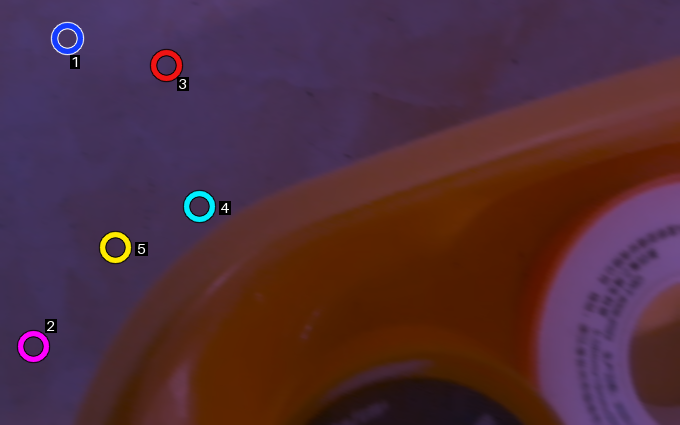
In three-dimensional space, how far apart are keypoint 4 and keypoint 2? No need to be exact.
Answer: 6 cm
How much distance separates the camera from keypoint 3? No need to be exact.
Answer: 16 cm
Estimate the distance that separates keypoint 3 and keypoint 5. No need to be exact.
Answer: 5 cm
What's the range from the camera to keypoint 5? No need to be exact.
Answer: 16 cm
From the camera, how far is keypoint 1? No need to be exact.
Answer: 16 cm
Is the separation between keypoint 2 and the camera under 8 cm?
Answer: no
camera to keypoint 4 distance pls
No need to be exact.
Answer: 15 cm
